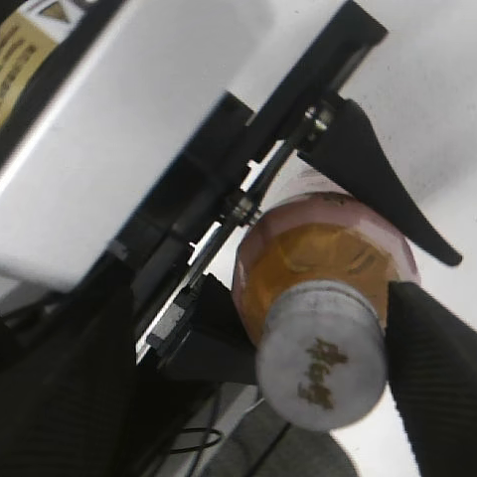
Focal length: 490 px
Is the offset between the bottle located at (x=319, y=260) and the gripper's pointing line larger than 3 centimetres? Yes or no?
no
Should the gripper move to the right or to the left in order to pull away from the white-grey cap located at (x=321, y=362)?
left
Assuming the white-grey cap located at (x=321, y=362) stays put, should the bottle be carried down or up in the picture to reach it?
down
